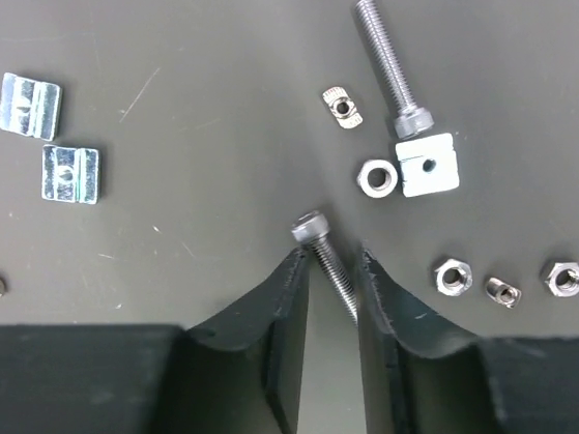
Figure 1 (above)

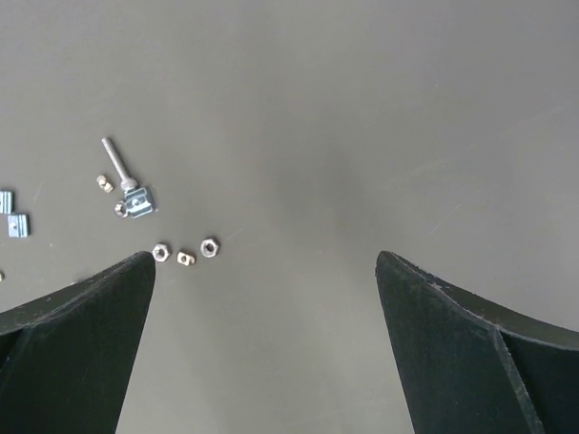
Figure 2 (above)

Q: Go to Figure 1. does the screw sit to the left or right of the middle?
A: right
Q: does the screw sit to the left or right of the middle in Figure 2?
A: left
